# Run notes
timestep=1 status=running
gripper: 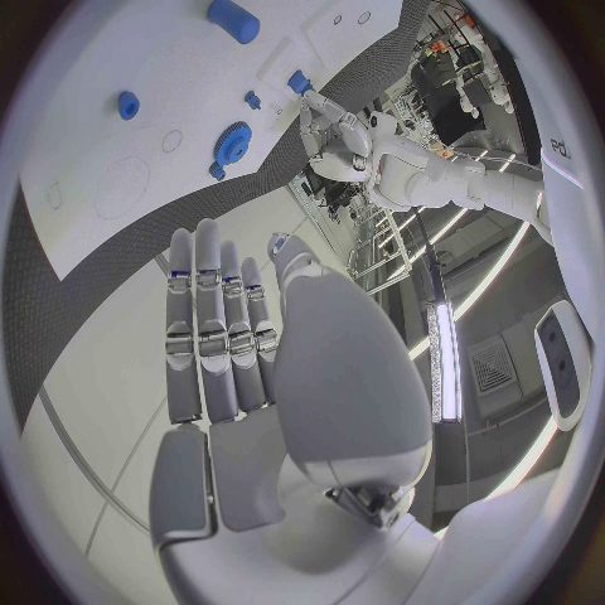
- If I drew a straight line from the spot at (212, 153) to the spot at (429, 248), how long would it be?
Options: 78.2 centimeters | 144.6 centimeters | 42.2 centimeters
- 78.2 centimeters
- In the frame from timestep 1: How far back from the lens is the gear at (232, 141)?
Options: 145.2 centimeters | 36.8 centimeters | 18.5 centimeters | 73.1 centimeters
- 18.5 centimeters
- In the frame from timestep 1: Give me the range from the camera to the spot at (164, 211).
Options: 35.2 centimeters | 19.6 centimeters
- 19.6 centimeters
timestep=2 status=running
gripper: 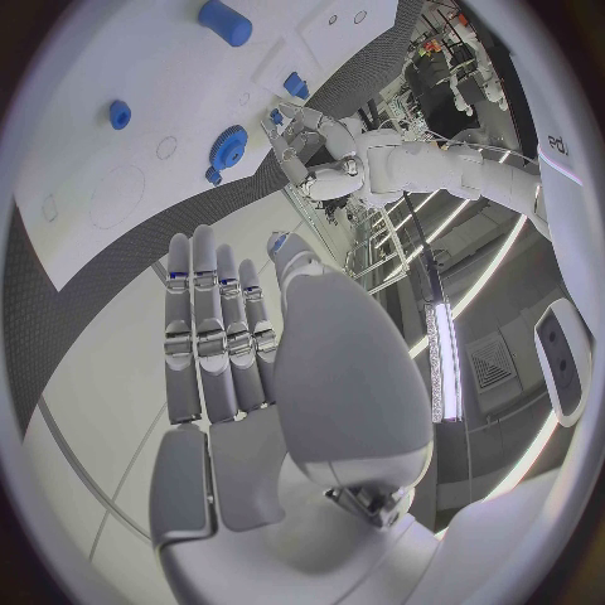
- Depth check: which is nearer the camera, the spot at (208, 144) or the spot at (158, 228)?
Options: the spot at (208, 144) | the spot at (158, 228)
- the spot at (208, 144)
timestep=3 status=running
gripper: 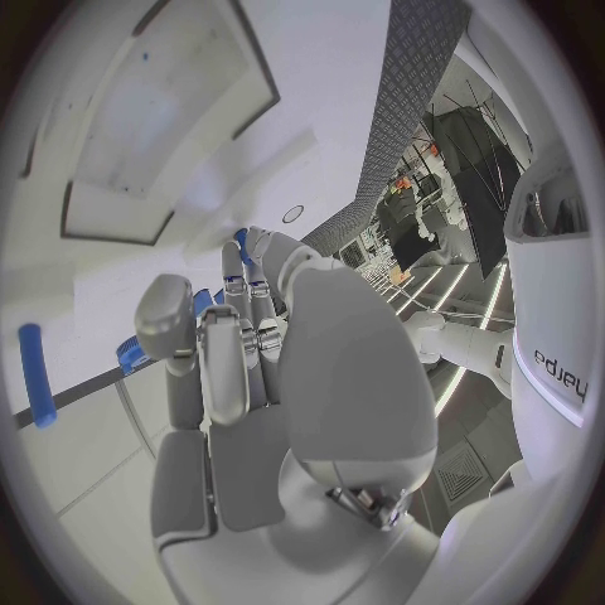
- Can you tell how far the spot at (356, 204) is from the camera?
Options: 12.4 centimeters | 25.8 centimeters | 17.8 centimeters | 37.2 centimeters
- 25.8 centimeters
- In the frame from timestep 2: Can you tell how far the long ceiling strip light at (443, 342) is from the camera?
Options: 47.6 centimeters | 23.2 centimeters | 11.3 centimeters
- 47.6 centimeters
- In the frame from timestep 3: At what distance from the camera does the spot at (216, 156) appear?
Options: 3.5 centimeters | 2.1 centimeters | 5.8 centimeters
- 5.8 centimeters
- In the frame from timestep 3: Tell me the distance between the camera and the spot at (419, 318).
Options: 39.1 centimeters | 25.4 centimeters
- 39.1 centimeters
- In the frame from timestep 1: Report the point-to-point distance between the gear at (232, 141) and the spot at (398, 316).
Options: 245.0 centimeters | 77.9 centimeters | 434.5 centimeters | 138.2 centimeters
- 245.0 centimeters
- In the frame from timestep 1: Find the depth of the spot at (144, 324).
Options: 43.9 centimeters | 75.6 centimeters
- 75.6 centimeters
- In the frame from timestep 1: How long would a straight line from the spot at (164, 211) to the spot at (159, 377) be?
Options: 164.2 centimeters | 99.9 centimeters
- 99.9 centimeters
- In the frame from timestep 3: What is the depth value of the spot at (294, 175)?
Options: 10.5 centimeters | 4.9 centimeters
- 10.5 centimeters
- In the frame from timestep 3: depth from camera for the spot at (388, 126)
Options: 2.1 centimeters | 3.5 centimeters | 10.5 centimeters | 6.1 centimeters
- 10.5 centimeters
